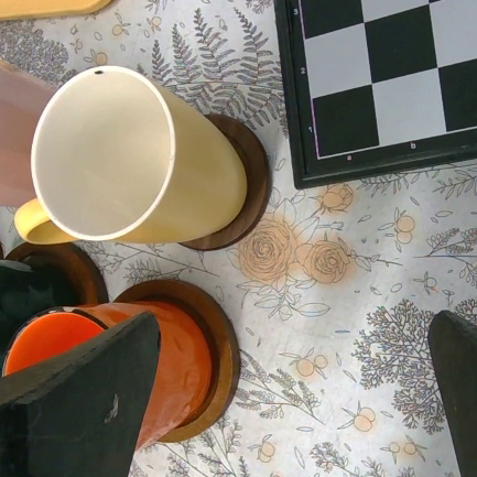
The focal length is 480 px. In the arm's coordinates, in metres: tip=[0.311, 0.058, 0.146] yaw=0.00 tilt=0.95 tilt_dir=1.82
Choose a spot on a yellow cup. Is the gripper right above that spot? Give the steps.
Yellow cup: pixel (144, 164)
Where the gripper would land: (376, 301)
Gap right in the picture ≈ -0.119 m
Gap up in the picture ≈ 0.079 m
Picture right, in the arm's axes = (cos(yaw), sin(yaw)) = (cos(0.00), sin(0.00)) = (1.000, 0.000)
Picture up, in the arm's axes = (-sin(yaw), cos(yaw)) = (0.000, 1.000)
Move = gap right · picture right + gap up · picture up = -0.119 · (1.000, 0.000) + 0.079 · (0.000, 1.000) = (-0.119, 0.079) m
Goal = tip + move = (0.311, 0.058) + (-0.119, 0.079) = (0.192, 0.137) m
Length of the move = √((-0.119)² + 0.079²) = 0.143 m
Lined up (within 0.02 m)? 0.143 ≥ 0.02, so no
